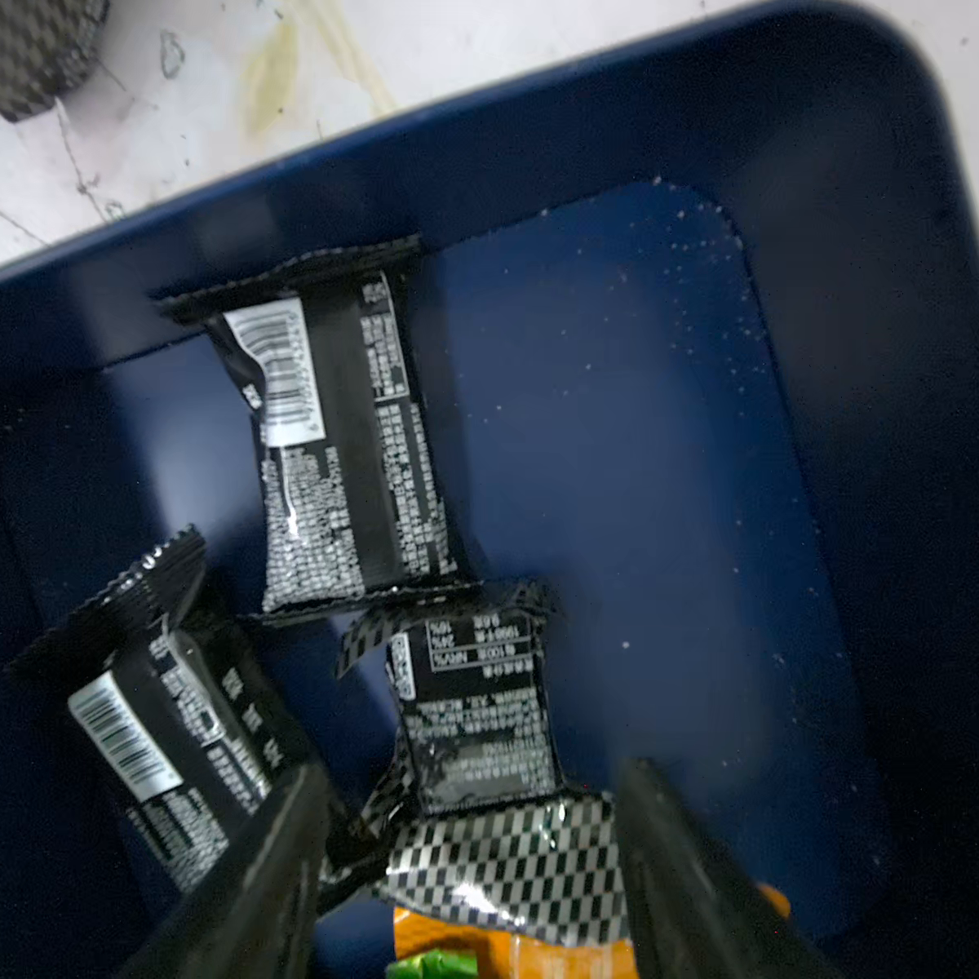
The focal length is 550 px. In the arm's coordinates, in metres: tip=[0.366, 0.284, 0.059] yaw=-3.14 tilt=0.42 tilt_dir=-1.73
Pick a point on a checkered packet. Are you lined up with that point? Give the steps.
Checkered packet: at (505, 854)
Where the gripper would land: (461, 729)
Gap right in the image: about 0.010 m
Gap up in the image: about -0.026 m
Image right, in the arm's axes = (cos(yaw), sin(yaw)) = (cos(-3.14), sin(-3.14)) = (-1.000, -0.002)
Image up, in the arm's axes = (-sin(yaw), cos(yaw)) = (0.002, -1.000)
Move = gap right * image right + gap up * image up = 0.010 * (-1.000, -0.002) + (-0.026) * (0.002, -1.000) = (-0.010, 0.026) m
Goal = tip + move = (0.366, 0.284) + (-0.010, 0.026) = (0.356, 0.310) m
Distance to move = sqrt((-0.010)^2 + 0.026^2) = 0.028 m
Lined up (within 0.02 m)? 0.028 >= 0.02, so no
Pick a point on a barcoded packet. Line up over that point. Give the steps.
Barcoded packet: at (341, 441)
Where the gripper would land: (461, 729)
Gap right in the image: about -0.025 m
Gap up in the image: about 0.057 m
Image right, in the arm's axes = (cos(yaw), sin(yaw)) = (cos(-3.14), sin(-3.14)) = (-1.000, -0.002)
Image up, in the arm's axes = (-sin(yaw), cos(yaw)) = (0.002, -1.000)
Move = gap right * image right + gap up * image up = -0.025 * (-1.000, -0.002) + 0.057 * (0.002, -1.000) = (0.025, -0.057) m
Goal = tip + move = (0.366, 0.284) + (0.025, -0.057) = (0.391, 0.227) m
Distance to move = sqrt(0.025^2 + (-0.057)^2) = 0.062 m
Lined up before the move (within 0.02 m)? 0.062 >= 0.02, so no
